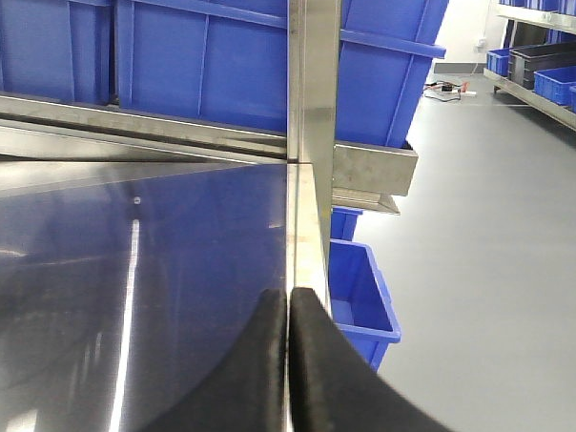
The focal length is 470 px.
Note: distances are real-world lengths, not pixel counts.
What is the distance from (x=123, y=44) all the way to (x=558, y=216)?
2.077 meters

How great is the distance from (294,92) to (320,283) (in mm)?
297

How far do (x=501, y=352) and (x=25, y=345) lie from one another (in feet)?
4.485

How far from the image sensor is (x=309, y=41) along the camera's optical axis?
0.563 meters

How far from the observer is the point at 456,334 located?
1.455 meters

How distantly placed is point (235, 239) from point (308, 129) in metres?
0.227

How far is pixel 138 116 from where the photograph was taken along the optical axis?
65.0 cm

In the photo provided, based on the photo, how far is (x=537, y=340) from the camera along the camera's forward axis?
4.693ft

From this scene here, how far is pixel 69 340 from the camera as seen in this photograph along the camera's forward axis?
0.323 m

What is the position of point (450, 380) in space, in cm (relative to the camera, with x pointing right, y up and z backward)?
(43.9, -44.3, -129.6)

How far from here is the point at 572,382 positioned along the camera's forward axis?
50.63 inches

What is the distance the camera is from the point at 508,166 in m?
2.660

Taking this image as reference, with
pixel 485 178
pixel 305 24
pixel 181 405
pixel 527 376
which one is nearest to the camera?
pixel 181 405

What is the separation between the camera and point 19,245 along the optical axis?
1.415 feet

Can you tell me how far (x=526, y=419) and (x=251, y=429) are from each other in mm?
1352

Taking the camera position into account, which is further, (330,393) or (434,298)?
(434,298)

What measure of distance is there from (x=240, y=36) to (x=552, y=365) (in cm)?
125.5

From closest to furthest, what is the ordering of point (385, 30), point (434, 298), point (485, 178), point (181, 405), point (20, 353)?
point (181, 405) < point (20, 353) < point (385, 30) < point (434, 298) < point (485, 178)

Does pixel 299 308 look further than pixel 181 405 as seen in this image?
Yes

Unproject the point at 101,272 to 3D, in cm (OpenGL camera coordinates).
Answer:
(-15.6, -4.7, -39.7)

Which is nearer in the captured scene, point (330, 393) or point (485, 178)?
point (330, 393)

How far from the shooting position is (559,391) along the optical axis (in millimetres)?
1259

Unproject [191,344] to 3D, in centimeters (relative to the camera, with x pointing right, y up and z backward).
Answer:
(-6.5, -8.7, -32.1)
